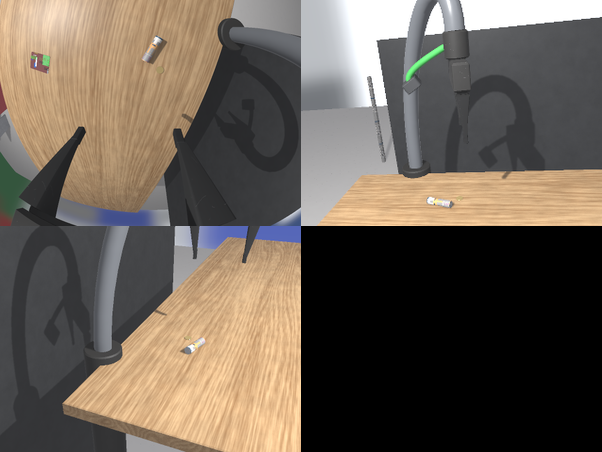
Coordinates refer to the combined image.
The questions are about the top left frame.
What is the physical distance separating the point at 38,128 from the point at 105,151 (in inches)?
12.44

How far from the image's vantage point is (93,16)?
0.214 m

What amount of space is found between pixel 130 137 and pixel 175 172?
0.964 metres

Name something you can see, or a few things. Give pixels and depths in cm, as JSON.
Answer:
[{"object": "coin", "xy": [160, 69], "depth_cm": 29.6}, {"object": "battery", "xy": [152, 49], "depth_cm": 25.4}, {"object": "card", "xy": [40, 62], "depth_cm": 25.1}]

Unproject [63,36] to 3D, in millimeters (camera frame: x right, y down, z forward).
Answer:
(-222, -196, 227)

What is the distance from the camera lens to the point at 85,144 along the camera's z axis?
42.7cm

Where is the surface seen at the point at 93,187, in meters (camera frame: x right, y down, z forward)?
(-0.349, 0.457, 0.634)

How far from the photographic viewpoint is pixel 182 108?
0.361 meters

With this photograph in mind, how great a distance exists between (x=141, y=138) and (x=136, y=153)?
85 mm

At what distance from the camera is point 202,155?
79.7 centimetres

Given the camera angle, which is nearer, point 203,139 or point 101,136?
point 101,136

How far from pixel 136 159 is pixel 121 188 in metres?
0.318

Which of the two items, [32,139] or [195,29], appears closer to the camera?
[195,29]

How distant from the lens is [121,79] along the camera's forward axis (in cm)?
30.7

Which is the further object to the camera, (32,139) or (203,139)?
(203,139)

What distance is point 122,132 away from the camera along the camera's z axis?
399mm

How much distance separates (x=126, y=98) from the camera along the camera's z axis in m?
0.335

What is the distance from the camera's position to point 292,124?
0.796ft
